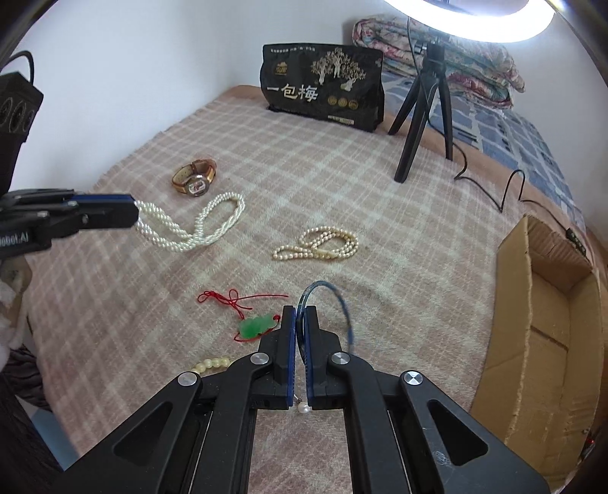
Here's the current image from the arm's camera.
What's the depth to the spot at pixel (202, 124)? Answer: Roughly 0.403 m.
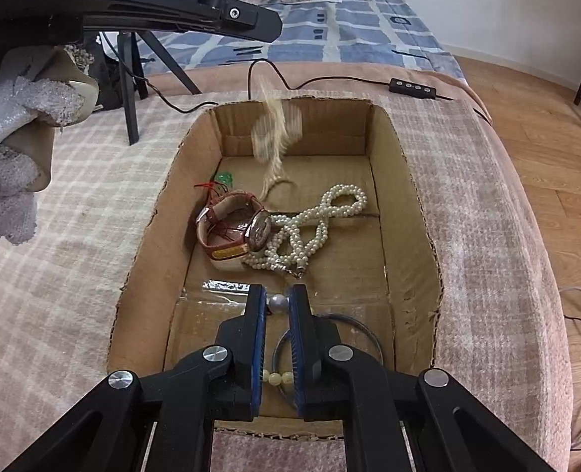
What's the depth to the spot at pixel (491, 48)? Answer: Roughly 1.148 m.
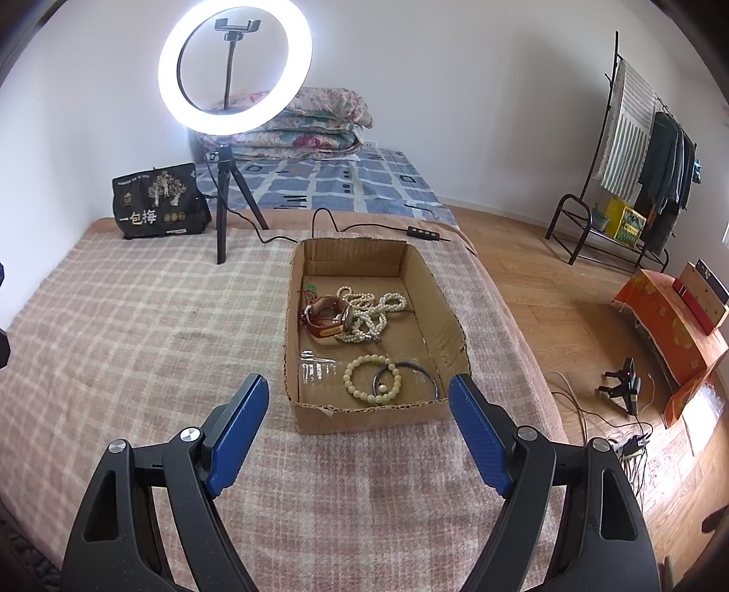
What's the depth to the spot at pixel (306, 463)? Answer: Roughly 0.222 m.
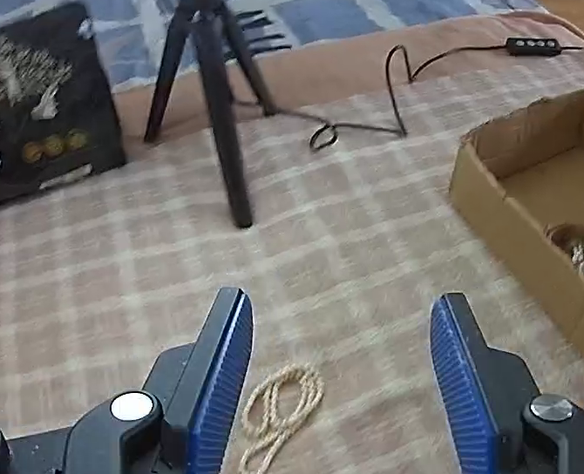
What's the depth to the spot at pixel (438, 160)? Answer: Roughly 0.444 m.
